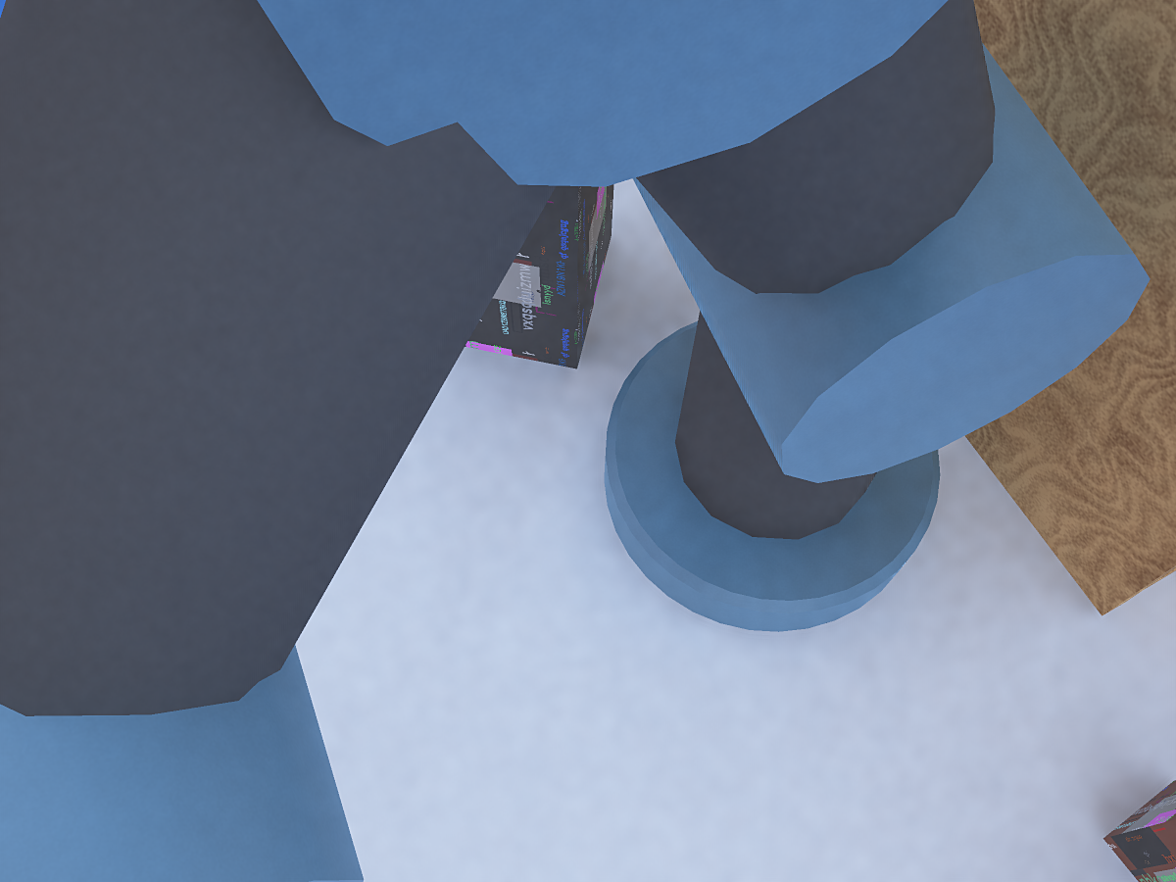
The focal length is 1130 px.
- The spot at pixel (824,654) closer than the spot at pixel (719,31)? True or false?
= false
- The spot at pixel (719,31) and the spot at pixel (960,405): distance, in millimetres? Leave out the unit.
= 208
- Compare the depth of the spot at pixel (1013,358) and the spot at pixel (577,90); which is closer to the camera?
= spot at pixel (577,90)
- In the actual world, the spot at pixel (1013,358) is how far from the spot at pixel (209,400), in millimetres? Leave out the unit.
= 232
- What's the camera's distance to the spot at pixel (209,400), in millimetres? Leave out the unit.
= 161
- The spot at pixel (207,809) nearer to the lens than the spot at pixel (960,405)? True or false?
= true
